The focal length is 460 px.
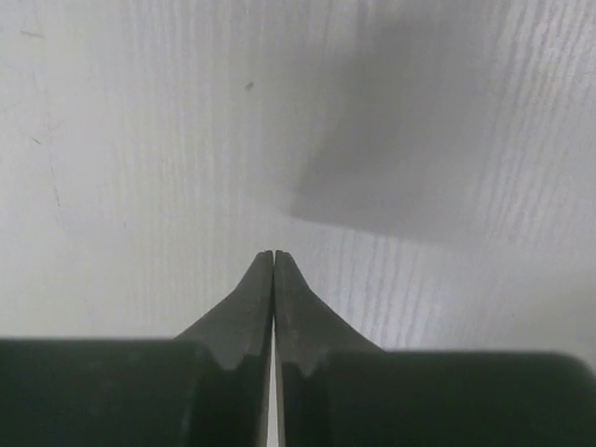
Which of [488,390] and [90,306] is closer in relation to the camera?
[488,390]

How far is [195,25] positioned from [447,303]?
0.131 m

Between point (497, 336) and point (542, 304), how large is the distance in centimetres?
2.1

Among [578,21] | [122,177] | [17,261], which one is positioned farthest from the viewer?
[17,261]

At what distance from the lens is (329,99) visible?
0.146 metres

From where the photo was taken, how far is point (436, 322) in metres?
0.177

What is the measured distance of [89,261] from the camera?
8.69 inches

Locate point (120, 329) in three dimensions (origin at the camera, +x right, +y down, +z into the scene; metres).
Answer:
(-0.092, 0.055, 0.237)

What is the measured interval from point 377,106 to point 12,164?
0.169 m

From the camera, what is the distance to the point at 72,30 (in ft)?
0.535

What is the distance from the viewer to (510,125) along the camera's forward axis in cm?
13.6

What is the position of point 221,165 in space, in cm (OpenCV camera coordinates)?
(-2.9, -2.2, 17.1)

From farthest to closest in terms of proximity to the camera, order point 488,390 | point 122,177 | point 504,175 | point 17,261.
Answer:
1. point 17,261
2. point 122,177
3. point 504,175
4. point 488,390

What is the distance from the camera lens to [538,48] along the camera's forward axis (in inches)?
4.91

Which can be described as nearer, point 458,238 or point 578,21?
point 578,21

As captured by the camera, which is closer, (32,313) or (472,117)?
(472,117)

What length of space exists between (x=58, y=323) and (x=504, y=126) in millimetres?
239

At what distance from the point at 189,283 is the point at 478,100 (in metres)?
0.139

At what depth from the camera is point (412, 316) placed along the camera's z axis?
0.179m

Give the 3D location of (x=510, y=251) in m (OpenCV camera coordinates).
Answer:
(0.070, 0.009, 0.154)

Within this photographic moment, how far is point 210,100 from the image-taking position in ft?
0.526

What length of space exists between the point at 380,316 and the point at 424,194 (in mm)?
56

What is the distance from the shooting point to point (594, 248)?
14.6cm
